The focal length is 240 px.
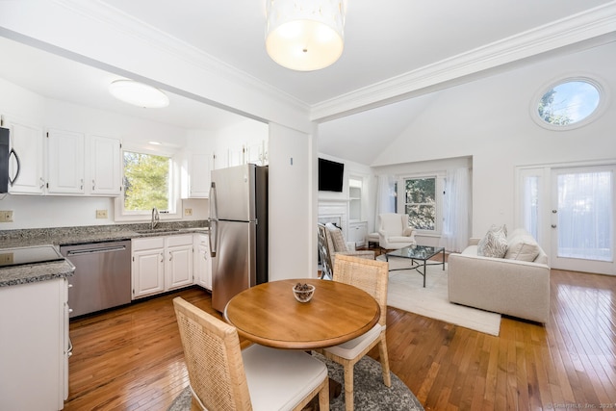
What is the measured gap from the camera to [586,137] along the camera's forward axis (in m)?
4.41

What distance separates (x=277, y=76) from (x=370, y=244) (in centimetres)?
568

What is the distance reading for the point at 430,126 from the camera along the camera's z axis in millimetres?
6062

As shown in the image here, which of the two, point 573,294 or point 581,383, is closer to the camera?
point 581,383

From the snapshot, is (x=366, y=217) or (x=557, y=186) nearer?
(x=557, y=186)

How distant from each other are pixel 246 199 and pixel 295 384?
1.82 m

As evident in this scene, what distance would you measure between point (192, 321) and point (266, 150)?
253 centimetres

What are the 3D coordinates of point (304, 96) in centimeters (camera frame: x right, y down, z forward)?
(-4, -125, 280)

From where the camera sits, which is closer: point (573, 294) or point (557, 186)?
point (573, 294)

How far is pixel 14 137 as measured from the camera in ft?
7.63

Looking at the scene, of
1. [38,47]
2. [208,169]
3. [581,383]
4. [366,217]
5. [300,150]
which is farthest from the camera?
[366,217]

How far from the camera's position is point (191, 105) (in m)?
2.97

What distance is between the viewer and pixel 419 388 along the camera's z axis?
170cm

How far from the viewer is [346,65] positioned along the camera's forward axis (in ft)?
7.13

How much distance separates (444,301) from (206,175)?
3.81 metres

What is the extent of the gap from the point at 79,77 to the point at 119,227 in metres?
1.86

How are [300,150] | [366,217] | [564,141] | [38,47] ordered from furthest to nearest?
[366,217], [564,141], [300,150], [38,47]

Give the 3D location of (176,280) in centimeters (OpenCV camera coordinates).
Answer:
(-182, 104, 338)

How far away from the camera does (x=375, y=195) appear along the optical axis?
7.39 m

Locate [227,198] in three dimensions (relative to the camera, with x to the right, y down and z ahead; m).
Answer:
(-0.92, -0.08, 2.79)

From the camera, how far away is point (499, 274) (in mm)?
2738

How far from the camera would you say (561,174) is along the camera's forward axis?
15.5 feet

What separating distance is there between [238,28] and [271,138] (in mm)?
1111
